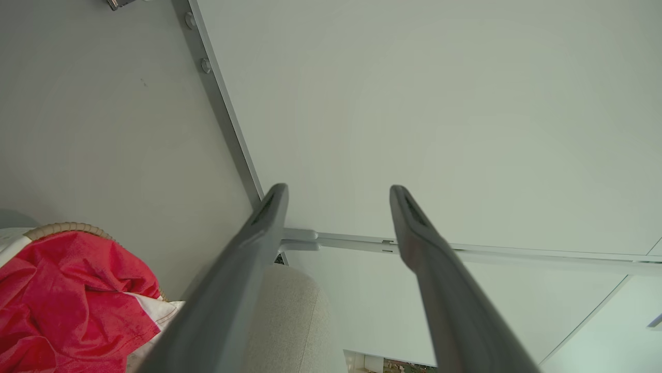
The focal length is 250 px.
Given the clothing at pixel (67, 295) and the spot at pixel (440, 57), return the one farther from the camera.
spot at pixel (440, 57)
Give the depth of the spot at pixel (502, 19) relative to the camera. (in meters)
0.431
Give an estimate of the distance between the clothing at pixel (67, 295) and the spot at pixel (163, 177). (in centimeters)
28.9
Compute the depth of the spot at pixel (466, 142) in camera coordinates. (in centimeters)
58.8
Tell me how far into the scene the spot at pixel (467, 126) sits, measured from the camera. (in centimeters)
56.4
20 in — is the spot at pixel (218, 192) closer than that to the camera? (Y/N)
N
